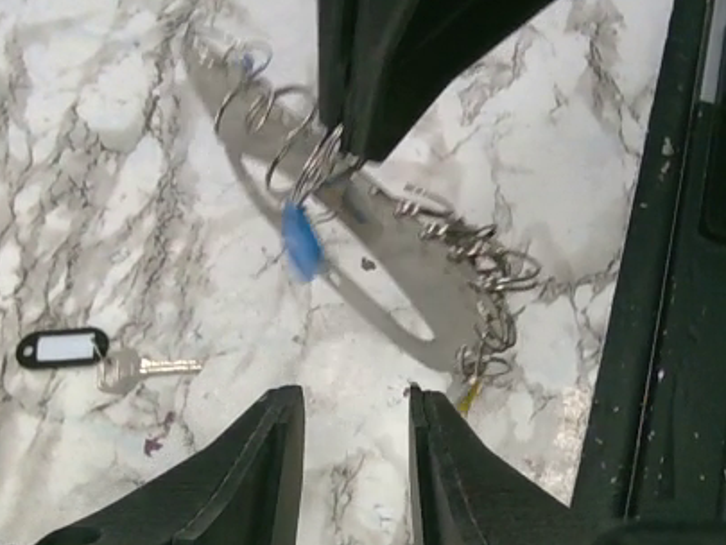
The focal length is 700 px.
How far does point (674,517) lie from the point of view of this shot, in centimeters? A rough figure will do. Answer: 34 cm
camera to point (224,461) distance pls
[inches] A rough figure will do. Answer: 4 in
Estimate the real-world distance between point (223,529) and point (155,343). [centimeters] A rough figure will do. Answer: 31 cm
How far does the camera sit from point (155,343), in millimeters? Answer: 380 mm
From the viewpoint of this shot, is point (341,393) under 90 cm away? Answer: yep
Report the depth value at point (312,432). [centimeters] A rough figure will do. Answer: 36 cm
